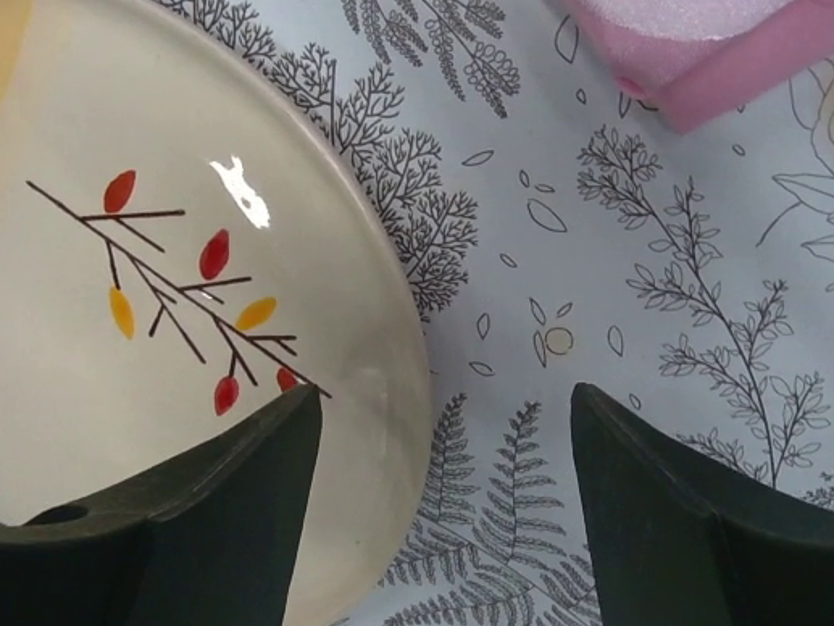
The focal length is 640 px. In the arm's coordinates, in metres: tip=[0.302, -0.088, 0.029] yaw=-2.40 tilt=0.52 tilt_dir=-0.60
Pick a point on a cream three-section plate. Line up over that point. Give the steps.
Cream three-section plate: pixel (160, 257)
Spot straight below the gripper: (454, 362)
Error right in the picture ≈ -0.075 m
Error up in the picture ≈ 0.028 m
Picture right, in the arm's axes = (cos(yaw), sin(yaw)) = (cos(-2.40), sin(-2.40)) = (-0.737, -0.675)
Picture up, in the arm's axes = (-sin(yaw), cos(yaw)) = (0.675, -0.737)
Move = error right · picture right + error up · picture up = -0.075 · (-0.737, -0.675) + 0.028 · (0.675, -0.737) = (0.074, 0.030) m
Target = tip + move = (0.302, -0.088) + (0.074, 0.030) = (0.376, -0.058) m
Distance to move = √(0.074² + 0.030²) = 0.080 m
Already lined up (within 0.02 m)? 0.080 ≥ 0.02, so no
